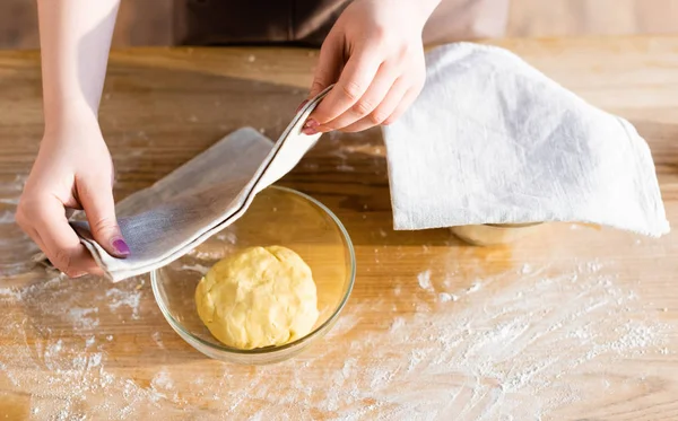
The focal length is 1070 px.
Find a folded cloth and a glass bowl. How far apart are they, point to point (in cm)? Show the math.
Folded cloth: at (515, 151), depth ≈ 113.9 cm
Glass bowl: at (252, 231), depth ≈ 116.4 cm
Gap across the image ≈ 29.4 cm
Depth gap = 116.4 - 113.9 = 2.5 cm
Distance = sqrt(gap across the image^2 + depth gap^2) = sqrt(29.4^2 + 2.5^2) = 29.5 cm
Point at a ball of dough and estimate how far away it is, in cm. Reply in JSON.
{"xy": [258, 298], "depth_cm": 105.5}
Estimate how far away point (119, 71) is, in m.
1.30
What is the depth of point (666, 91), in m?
1.30
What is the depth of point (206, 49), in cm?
134.0
